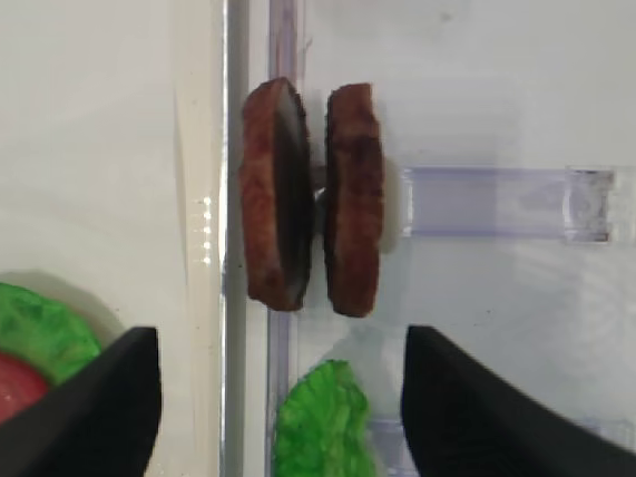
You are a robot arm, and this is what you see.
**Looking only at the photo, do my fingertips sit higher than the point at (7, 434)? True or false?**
True.

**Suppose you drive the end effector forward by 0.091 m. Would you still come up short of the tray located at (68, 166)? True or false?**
True.

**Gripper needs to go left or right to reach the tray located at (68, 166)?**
Horizontally, the tray located at (68, 166) is offset from the gripper to the left.

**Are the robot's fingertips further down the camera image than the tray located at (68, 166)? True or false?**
True.

